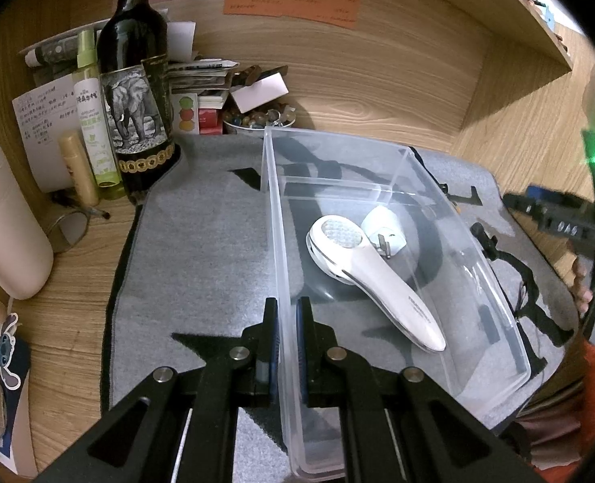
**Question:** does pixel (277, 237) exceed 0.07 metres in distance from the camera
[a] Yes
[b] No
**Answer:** [a] Yes

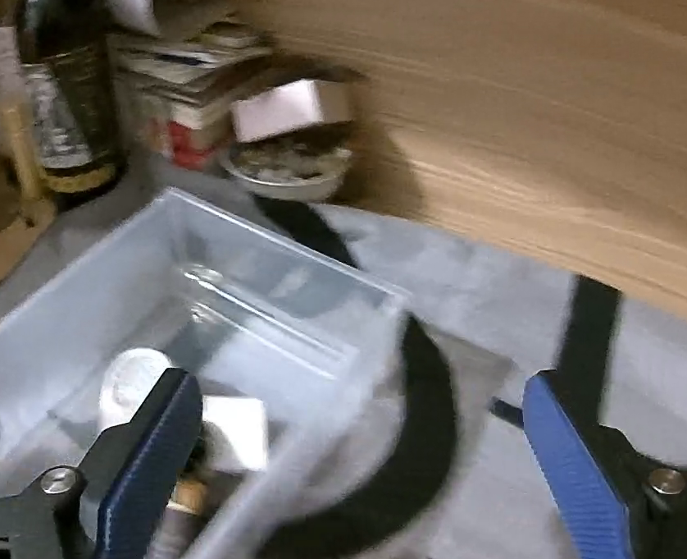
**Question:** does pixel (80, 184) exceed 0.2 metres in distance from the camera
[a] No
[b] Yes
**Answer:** [b] Yes

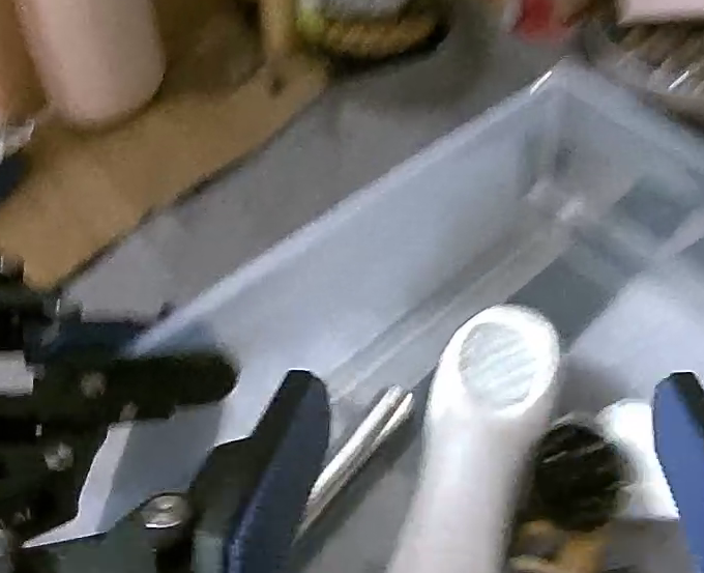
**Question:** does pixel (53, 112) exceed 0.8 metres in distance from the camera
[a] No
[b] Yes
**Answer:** [a] No

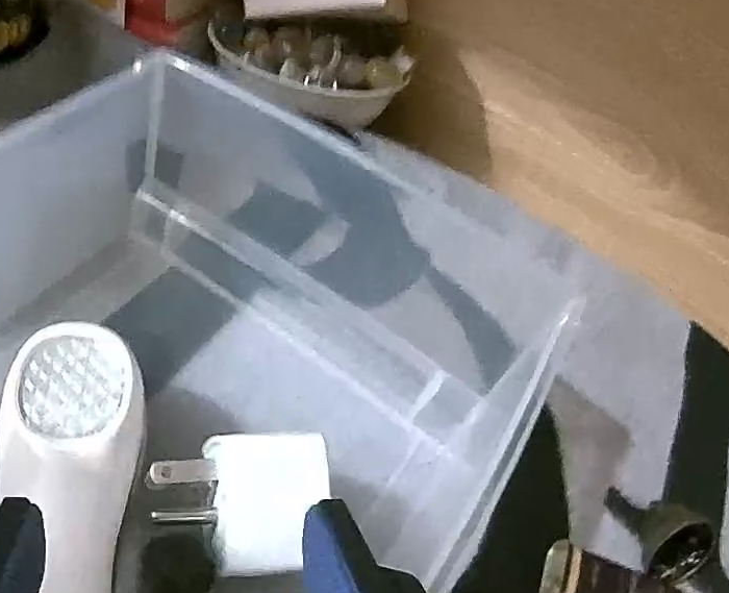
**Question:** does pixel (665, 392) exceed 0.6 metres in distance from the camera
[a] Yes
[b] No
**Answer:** [b] No

